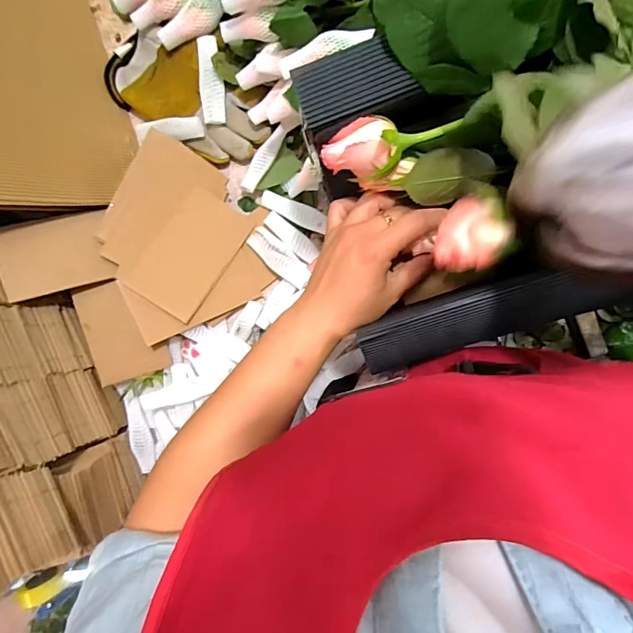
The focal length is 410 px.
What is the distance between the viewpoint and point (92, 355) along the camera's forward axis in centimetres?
46.1

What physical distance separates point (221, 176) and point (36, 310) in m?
0.25

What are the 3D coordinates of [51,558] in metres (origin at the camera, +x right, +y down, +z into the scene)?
(-0.220, 0.201, 0.342)

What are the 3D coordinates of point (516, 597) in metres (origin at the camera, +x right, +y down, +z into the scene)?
(0.062, 0.087, 0.127)

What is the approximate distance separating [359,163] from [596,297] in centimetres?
19.8

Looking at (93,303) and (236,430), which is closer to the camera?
(236,430)

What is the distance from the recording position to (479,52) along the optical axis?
236 millimetres

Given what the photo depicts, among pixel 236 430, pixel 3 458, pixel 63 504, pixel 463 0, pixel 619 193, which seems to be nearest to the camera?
pixel 619 193

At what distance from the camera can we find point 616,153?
162 mm

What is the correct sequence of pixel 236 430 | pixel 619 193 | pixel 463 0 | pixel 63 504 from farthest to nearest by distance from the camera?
pixel 63 504
pixel 236 430
pixel 463 0
pixel 619 193

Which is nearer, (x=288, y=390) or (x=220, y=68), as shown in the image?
(x=288, y=390)

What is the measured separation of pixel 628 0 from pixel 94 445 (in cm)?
58.1

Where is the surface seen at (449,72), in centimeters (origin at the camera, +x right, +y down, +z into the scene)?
(8.4, -15.3, 25.8)

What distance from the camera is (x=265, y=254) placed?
469 millimetres

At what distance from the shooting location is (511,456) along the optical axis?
5.56 inches

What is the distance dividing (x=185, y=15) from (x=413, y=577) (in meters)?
0.54

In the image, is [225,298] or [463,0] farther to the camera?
[225,298]

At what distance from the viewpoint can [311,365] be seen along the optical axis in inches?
12.14

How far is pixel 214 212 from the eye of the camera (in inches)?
18.75

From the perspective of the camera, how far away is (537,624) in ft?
0.39

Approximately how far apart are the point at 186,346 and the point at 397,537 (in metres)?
0.41

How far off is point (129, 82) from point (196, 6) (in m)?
0.11

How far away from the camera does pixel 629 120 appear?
16.2 cm
